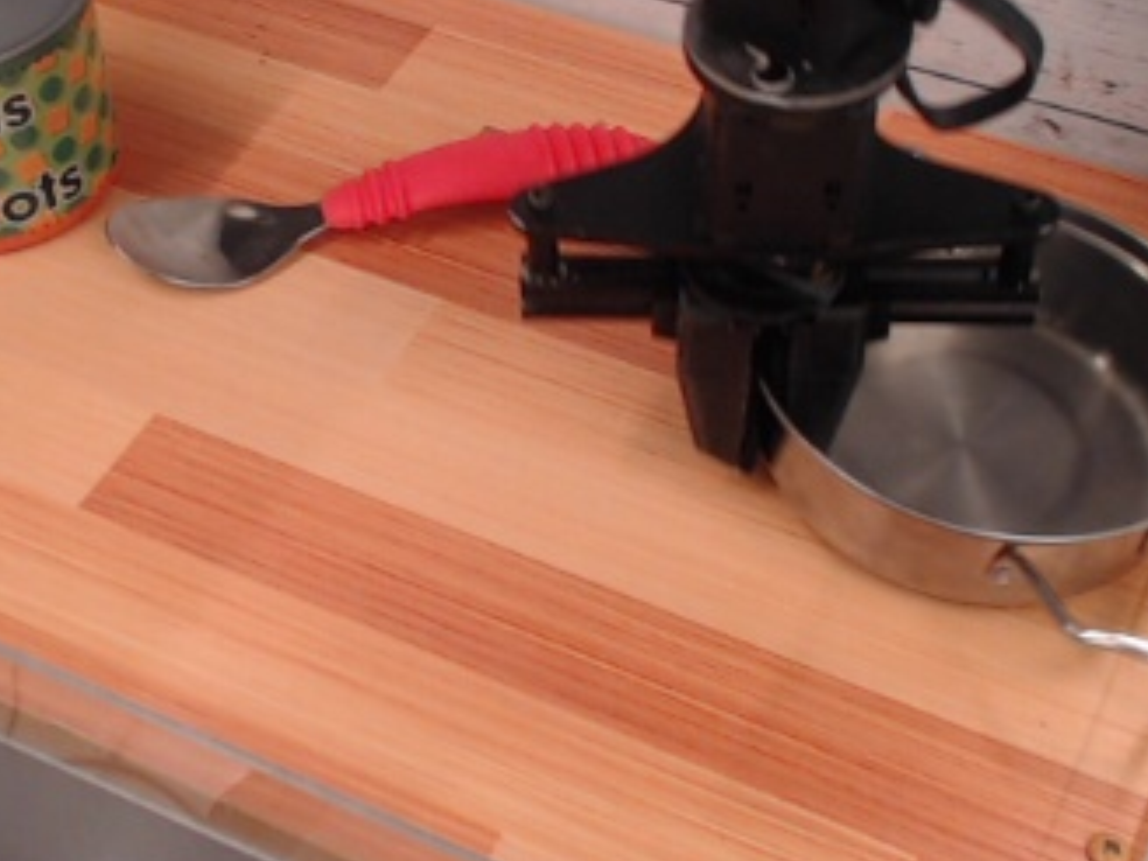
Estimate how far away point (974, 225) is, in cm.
40.5
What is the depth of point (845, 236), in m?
0.401
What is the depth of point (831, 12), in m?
0.356
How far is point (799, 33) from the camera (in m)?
0.364
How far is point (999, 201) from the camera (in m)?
0.409
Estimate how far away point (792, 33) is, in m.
0.365
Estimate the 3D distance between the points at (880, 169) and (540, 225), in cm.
6.8
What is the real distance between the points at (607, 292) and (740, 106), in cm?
5.9
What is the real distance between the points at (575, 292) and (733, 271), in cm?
3.2
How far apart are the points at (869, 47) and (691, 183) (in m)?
0.056
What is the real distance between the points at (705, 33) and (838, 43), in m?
0.026
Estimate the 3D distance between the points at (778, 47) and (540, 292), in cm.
7.9
